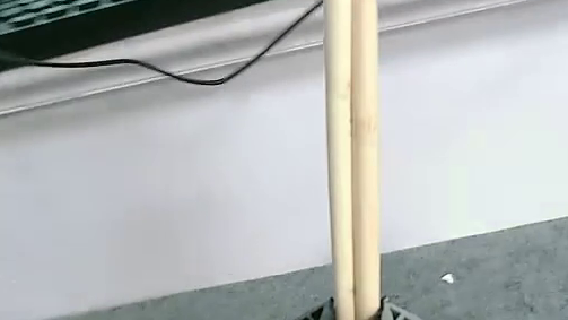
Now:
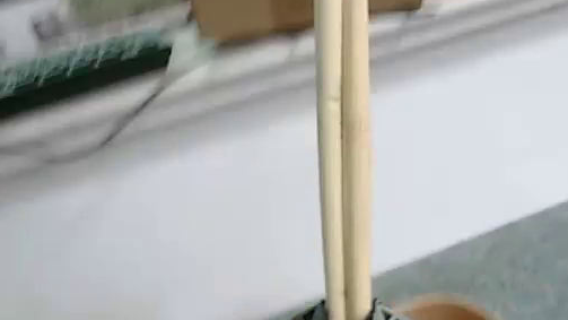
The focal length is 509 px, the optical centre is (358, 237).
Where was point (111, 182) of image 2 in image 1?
[235, 101]
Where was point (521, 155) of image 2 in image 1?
out of view
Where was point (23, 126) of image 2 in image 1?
[149, 34]
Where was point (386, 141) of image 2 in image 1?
[555, 86]
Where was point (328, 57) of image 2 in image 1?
moved
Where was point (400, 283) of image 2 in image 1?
[525, 245]
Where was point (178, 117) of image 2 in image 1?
[321, 38]
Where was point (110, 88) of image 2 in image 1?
out of view
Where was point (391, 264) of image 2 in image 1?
[519, 221]
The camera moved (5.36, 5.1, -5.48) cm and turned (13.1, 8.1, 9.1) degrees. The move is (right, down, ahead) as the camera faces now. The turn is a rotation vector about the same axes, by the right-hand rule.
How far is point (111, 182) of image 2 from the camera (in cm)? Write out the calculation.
Match in image 1: (235, 101)
Lens distortion: small
Corrected for the turn = (235, 101) rotated by (-13.1, -8.1, -9.1) degrees = (149, 244)
Shift in y = 244 − 182 = 62 px
Pixels from centre = 244 − 237 = 7 px
Depth = (focal length × move down − pixels from centre × move ahead) / shift = (509 × 5.1 − 7 × (-5.48)) / 62 = (2595.9 − (-38.36)) / 62 = 2634.26 / 62 = 42.5 cm
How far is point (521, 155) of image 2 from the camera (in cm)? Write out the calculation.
Match in image 1: out of view, so can't triangulate
Depth ≈ 54.0 cm
